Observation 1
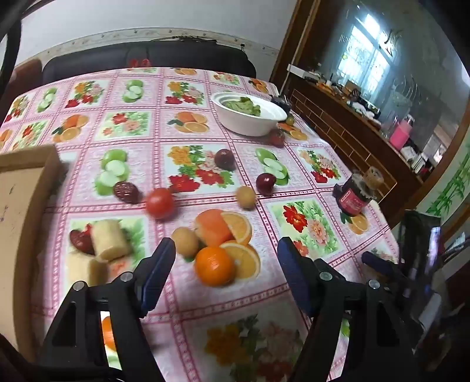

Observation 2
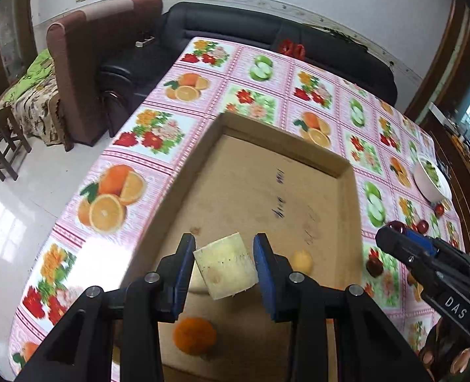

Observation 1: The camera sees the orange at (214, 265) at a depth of 4.9 inches.
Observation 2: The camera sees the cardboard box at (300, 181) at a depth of 10.5 inches.
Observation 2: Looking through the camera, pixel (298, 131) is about 12.9 inches away.
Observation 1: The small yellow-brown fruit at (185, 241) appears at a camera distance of 5.7 inches.
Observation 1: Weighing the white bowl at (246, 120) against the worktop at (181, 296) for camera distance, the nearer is the worktop.
